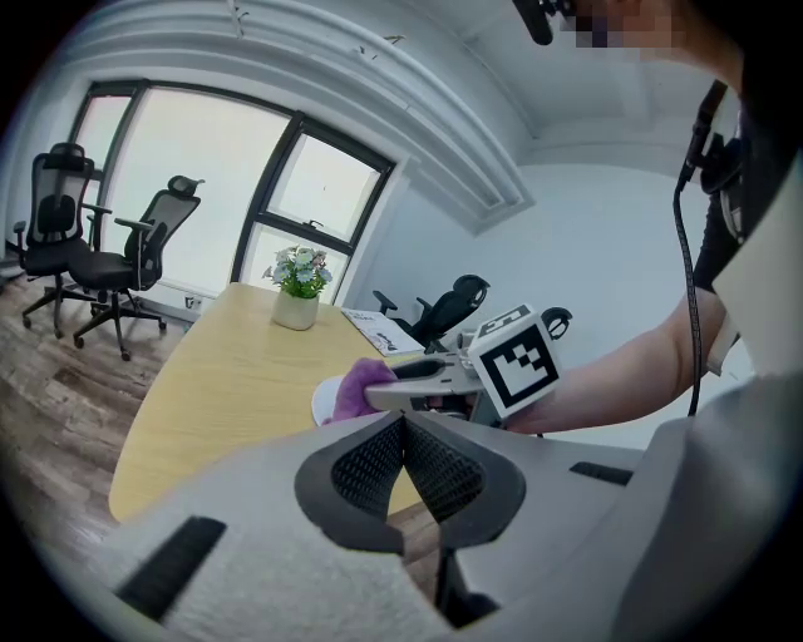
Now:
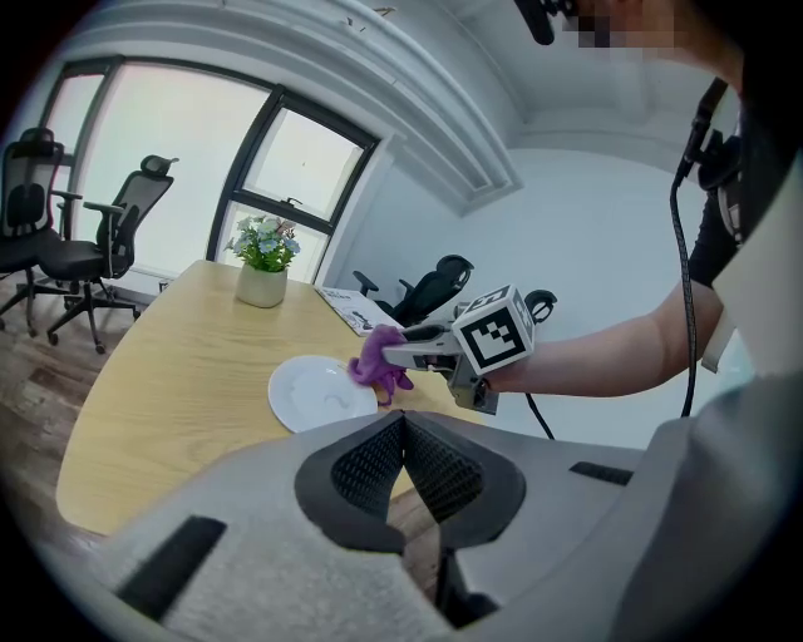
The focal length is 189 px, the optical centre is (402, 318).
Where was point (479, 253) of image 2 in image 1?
[495, 271]
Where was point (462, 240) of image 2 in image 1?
[477, 258]
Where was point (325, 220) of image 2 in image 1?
[345, 241]
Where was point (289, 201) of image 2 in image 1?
[311, 223]
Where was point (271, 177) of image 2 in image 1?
[294, 200]
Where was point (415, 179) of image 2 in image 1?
[431, 201]
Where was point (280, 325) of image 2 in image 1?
[315, 347]
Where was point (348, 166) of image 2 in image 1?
[366, 189]
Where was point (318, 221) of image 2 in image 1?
[338, 242]
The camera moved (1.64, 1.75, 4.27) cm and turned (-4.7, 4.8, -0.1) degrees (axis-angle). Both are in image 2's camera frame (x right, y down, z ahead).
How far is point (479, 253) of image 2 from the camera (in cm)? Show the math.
Same point in image 1: (495, 271)
Lens distortion: small
Corrected for the turn = (495, 271) rotated by (4.7, -4.8, 0.1) degrees = (478, 256)
Parallax in y = 256 - 253 = 3 px, too small to triangulate
Estimated depth ~ 158.7 cm
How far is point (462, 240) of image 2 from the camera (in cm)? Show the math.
Same point in image 1: (477, 258)
Lens distortion: small
Corrected for the turn = (477, 258) rotated by (4.7, -4.8, 0.1) degrees = (461, 243)
Parallax in y = 243 - 240 = 3 px, too small to triangulate
Estimated depth ~ 175.8 cm
